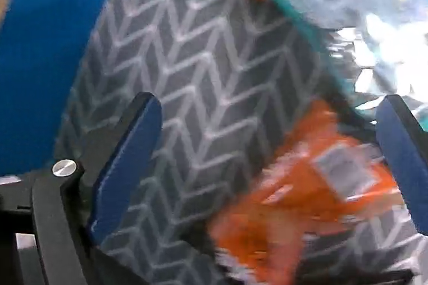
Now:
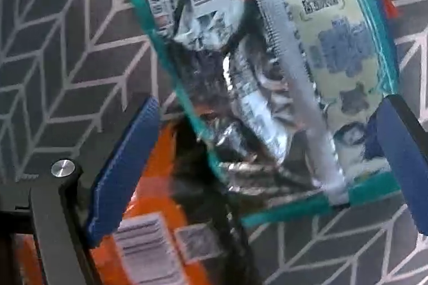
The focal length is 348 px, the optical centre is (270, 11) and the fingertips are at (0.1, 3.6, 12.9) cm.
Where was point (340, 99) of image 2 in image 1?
[424, 38]
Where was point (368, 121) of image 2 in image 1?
out of view
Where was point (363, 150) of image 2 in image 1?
out of view
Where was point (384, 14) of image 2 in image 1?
out of view
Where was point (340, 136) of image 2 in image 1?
out of view
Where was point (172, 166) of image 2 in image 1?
[330, 117]
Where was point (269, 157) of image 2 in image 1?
[392, 90]
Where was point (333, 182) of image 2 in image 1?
out of view
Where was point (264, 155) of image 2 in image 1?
[389, 89]
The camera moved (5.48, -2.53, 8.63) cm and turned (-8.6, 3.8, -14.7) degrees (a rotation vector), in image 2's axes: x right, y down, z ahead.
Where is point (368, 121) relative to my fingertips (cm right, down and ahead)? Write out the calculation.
Match in image 1: out of view, so can't triangulate
Depth by eye ≈ 13.5 cm
Right of the camera ≈ 4.1 cm
Down from the camera ≈ 4.6 cm
Offset = (right, down, depth) - fingertips = (4.1, 4.6, 13.5) - (0.1, 3.6, 12.9) = (4.0, 1.0, 0.6) cm
If I closed now, would that point be between the fingertips? maybe
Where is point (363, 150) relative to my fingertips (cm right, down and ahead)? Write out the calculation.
Match in image 1: out of view, so can't triangulate
Depth by eye ≈ 13.7 cm
Right of the camera ≈ 4.0 cm
Down from the camera ≈ 6.0 cm
Offset = (right, down, depth) - fingertips = (4.0, 6.0, 13.7) - (0.1, 3.6, 12.9) = (3.9, 2.4, 0.8) cm
If I closed now, would that point be between the fingertips? no
